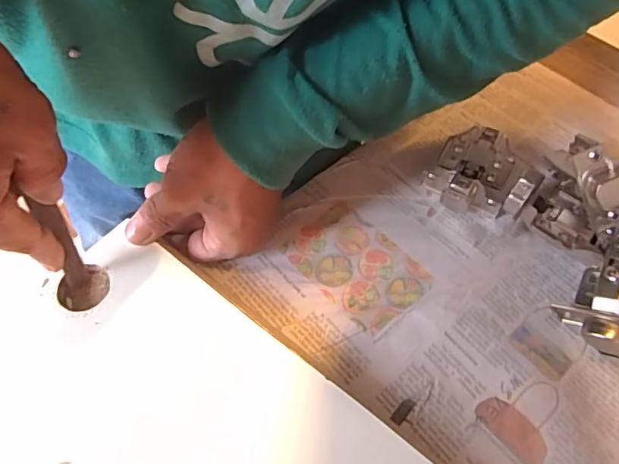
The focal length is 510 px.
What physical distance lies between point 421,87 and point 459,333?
0.158m

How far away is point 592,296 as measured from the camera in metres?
0.318

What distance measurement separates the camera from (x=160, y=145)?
377 millimetres

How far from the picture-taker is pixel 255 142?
285 millimetres

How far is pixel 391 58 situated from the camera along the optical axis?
0.885ft

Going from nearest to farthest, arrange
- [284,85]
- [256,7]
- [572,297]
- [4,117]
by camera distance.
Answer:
[4,117] → [256,7] → [284,85] → [572,297]

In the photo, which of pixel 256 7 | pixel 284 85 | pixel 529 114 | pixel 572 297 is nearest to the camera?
pixel 256 7

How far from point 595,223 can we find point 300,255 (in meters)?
0.208

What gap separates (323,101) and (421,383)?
0.599 ft

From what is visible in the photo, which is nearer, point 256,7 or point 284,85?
point 256,7

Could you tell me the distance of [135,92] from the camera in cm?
28.0

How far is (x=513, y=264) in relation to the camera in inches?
14.30

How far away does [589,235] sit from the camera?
0.352 m

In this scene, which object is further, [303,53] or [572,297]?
[572,297]

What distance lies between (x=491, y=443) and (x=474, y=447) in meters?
0.011

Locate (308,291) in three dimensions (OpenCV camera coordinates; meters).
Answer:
(-0.001, 0.042, 0.354)

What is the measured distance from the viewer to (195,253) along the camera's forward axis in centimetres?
35.8

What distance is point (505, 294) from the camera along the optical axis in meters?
0.350

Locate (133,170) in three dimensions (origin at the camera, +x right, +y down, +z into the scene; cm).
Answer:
(-13.7, -4.8, 39.5)

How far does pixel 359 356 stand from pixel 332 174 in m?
0.152

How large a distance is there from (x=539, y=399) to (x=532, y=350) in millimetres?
31

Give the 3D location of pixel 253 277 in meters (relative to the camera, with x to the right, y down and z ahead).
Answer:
(-0.040, 0.032, 0.362)

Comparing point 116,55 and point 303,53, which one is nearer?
point 116,55
